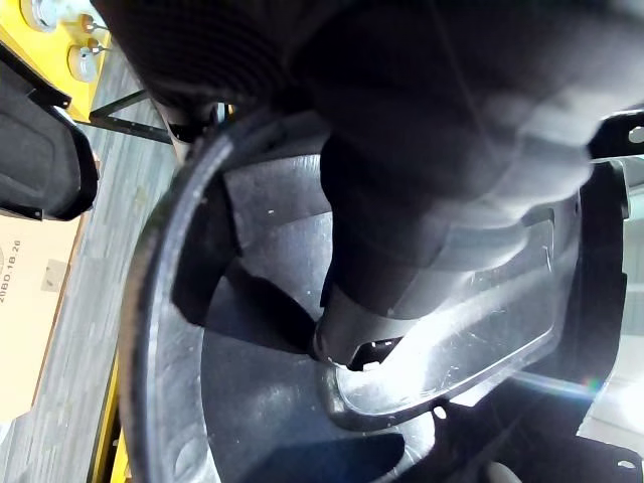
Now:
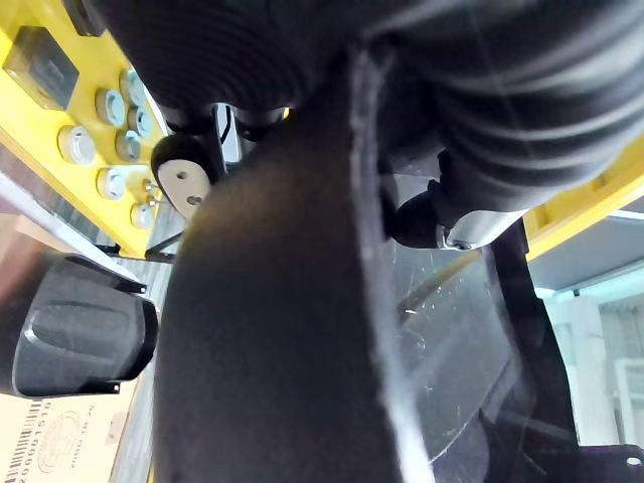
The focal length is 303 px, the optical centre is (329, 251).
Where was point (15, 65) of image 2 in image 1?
out of view
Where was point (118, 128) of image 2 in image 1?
out of view
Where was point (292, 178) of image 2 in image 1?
moved
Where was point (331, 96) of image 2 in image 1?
moved
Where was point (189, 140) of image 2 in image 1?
moved
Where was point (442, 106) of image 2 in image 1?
on the gripper
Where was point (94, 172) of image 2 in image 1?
out of view
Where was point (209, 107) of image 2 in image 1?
on the gripper
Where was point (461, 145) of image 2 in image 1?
on the gripper
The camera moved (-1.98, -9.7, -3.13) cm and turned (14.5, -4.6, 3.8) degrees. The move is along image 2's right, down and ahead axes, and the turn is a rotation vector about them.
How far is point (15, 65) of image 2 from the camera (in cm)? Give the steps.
Match in image 1: out of view, so can't triangulate
Depth by eye ~ 56.7 cm
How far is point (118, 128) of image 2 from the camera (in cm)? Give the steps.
Match in image 1: out of view, so can't triangulate
Depth by eye ~ 86.0 cm
